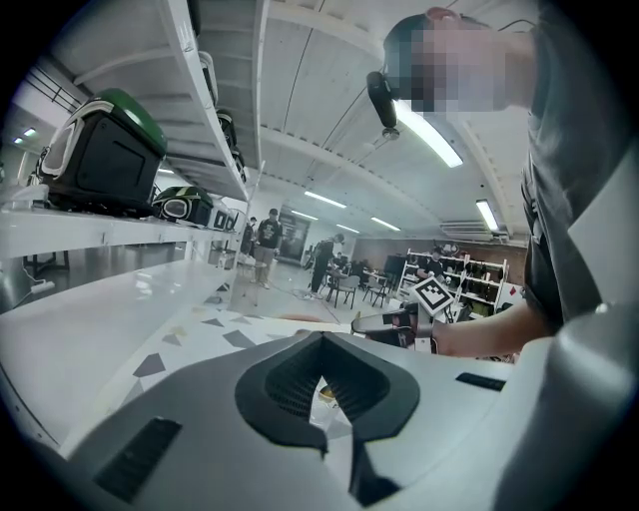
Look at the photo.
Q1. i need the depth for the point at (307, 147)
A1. It's about 92 inches away.

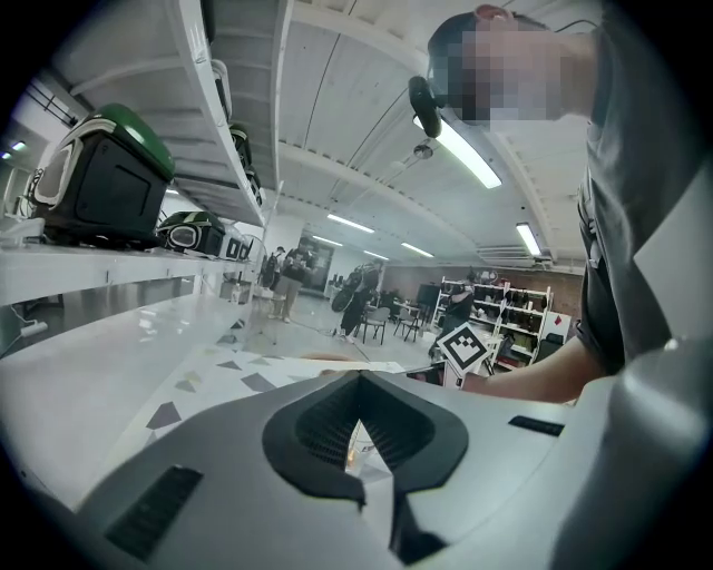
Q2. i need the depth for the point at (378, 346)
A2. It's about 126 inches away.

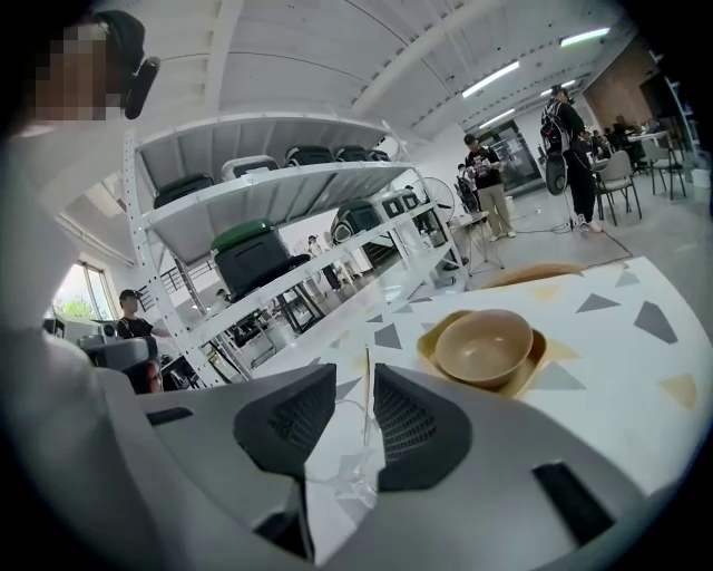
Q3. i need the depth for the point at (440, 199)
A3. It's about 88 inches away.

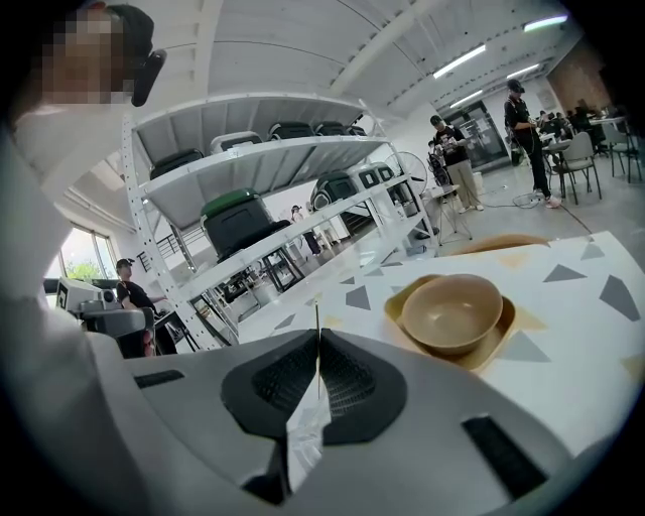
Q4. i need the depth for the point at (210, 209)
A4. It's about 21 inches away.

